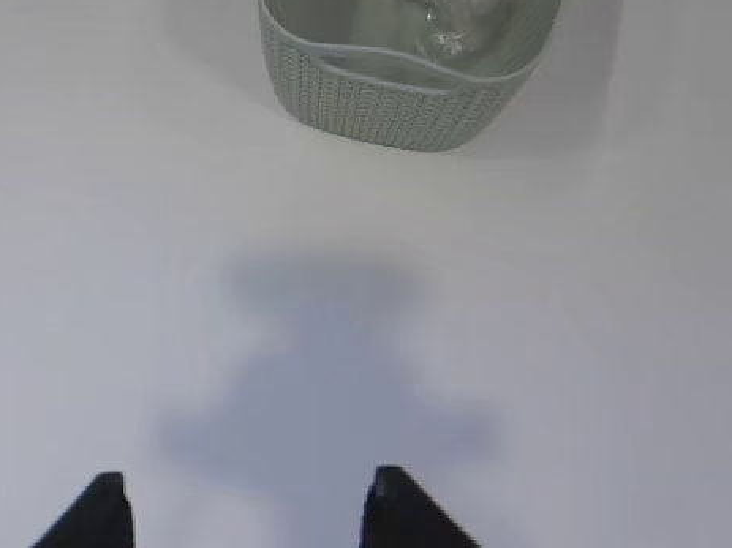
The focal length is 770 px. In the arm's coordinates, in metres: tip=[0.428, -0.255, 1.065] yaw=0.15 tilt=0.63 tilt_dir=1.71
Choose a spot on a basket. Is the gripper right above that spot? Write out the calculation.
Basket: at (337, 75)
Spot straight below the gripper: (229, 491)
Error right in the picture ≈ 0.054 m
Error up in the picture ≈ 0.203 m
Picture right, in the arm's axes = (cos(yaw), sin(yaw)) = (cos(0.15), sin(0.15)) = (0.989, 0.149)
Picture up, in the arm's axes = (-sin(yaw), cos(yaw)) = (-0.149, 0.989)
Move = error right × picture right + error up × picture up = 0.054 × (0.989, 0.149) + 0.203 × (-0.149, 0.989) = (0.023, 0.209) m
New position = tip + move = (0.428, -0.255) + (0.023, 0.209) = (0.451, -0.046) m
Distance to move = √(0.023² + 0.209²) = 0.210 m
Lined up (within 0.02 m)? 0.210 ≥ 0.02, so no
